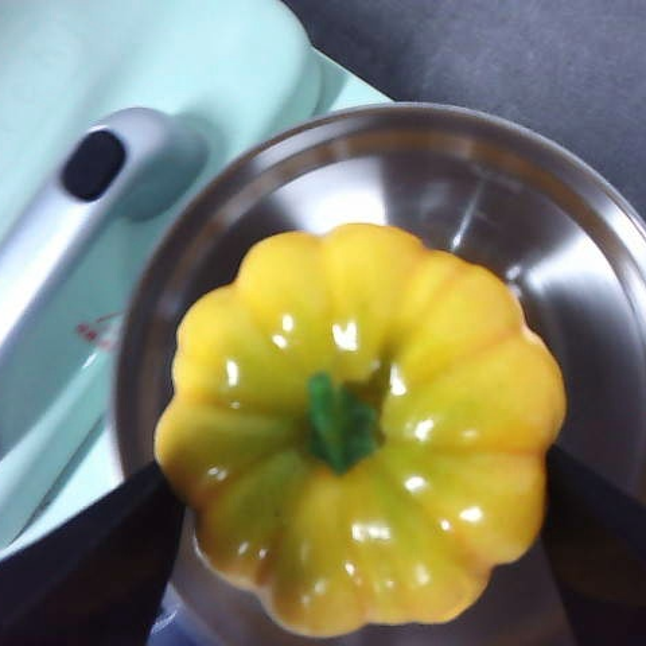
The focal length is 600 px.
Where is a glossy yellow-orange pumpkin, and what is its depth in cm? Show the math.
Position in the image: (360, 424)
Edge pixels: (176, 395), (544, 470)
Apparent size = √((544 − 176)² + (470 − 395)²) = 376 px
Real size ≈ 6.5 cm
Distance = focal length × real size ÷ apparent size = 600 × 6.5 ÷ 376 = 10.4 cm
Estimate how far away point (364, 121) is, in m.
0.161
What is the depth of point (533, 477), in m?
0.101
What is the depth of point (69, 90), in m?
0.225
